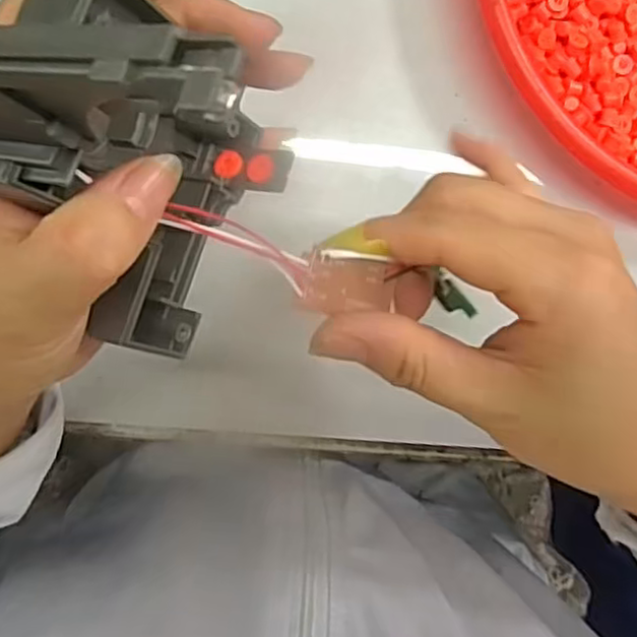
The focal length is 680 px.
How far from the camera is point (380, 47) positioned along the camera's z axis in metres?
0.30

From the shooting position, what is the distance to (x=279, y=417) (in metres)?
0.33

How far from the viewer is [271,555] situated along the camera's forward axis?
26.0 cm

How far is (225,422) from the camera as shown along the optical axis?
0.32 m

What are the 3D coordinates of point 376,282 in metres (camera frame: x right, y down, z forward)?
(0.017, -0.012, 0.194)

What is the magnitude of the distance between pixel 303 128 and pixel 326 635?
196 mm

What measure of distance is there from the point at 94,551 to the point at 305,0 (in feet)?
0.84

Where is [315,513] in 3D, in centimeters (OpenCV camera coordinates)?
(0.1, 7.2, 28.4)

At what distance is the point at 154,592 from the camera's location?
0.842ft

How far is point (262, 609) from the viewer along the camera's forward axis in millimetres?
235

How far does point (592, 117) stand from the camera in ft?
0.94

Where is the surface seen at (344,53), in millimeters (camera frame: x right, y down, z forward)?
(13, -124, 298)

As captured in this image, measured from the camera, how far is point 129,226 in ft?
0.51

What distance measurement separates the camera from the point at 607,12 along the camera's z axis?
0.913 feet
